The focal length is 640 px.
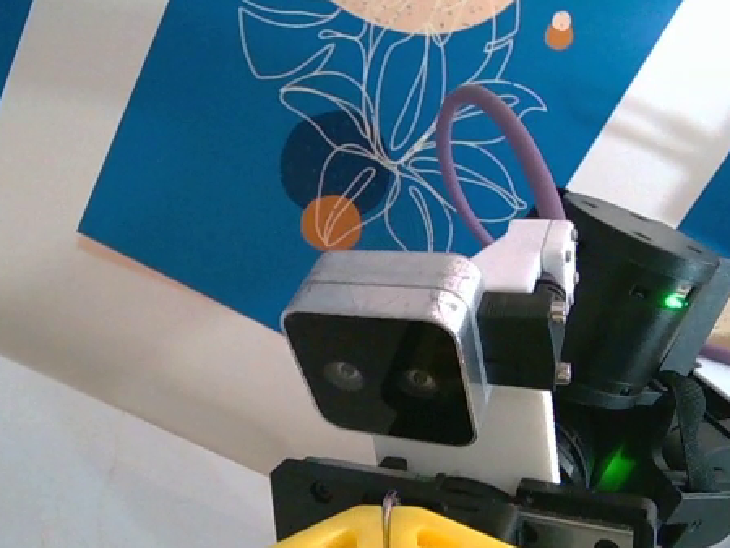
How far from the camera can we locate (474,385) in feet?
0.454

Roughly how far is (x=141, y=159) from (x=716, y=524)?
577mm

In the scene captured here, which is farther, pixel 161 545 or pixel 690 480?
pixel 161 545

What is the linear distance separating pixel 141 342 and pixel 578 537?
2.030 ft

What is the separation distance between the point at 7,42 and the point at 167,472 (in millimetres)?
433

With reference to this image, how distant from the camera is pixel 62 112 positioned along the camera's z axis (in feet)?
2.069

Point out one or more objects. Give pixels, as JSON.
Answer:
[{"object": "keyring", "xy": [388, 521]}]

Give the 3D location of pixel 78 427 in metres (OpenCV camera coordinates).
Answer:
(-0.268, 0.144, 0.595)

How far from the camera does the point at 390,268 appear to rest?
0.142 meters

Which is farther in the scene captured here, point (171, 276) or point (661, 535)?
point (171, 276)

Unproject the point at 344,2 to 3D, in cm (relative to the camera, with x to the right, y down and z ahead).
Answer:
(-1.8, -24.9, 59.6)

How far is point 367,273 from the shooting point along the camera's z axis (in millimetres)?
143

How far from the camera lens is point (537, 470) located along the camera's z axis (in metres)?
0.163

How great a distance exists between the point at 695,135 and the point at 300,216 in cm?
39.7

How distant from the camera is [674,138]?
0.622m

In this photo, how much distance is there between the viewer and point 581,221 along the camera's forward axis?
21.7 cm

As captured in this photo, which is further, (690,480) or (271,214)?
(271,214)

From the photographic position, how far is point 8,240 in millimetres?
669
